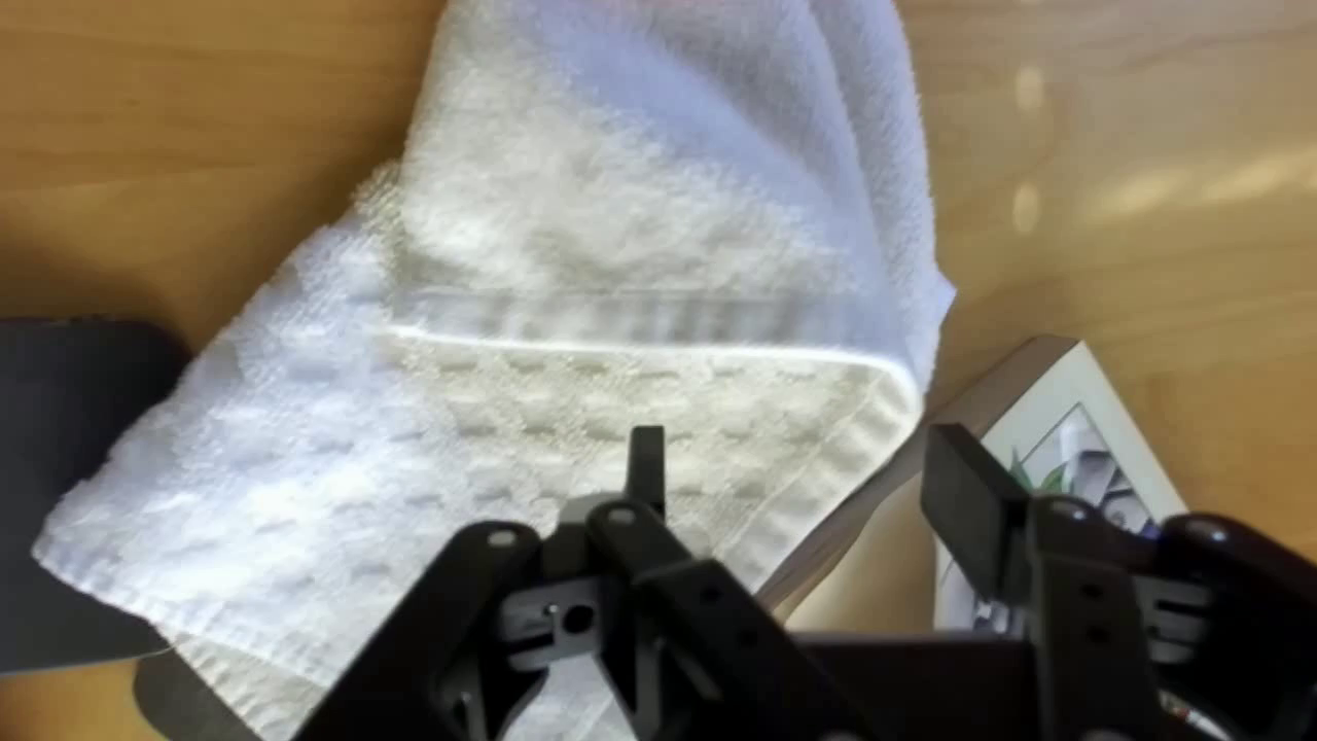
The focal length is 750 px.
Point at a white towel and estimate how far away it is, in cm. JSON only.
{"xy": [618, 206], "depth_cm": 16.6}
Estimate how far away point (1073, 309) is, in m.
0.24
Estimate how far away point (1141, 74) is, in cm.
23.7
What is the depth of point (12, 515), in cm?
18.7
